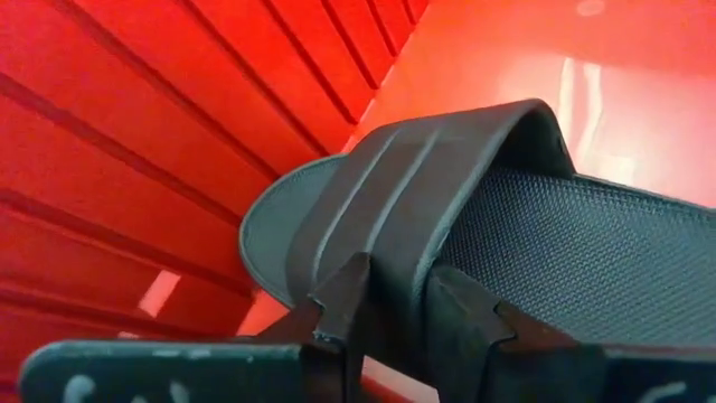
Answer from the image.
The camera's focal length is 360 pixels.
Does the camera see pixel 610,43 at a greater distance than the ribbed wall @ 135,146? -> Yes
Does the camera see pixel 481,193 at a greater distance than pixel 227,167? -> No
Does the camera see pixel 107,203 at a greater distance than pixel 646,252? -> Yes
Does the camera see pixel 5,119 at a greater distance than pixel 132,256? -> No
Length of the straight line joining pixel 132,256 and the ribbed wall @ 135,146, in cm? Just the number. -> 5.1
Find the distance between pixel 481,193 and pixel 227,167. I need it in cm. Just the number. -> 12.7
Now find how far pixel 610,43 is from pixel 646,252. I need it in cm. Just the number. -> 14.1
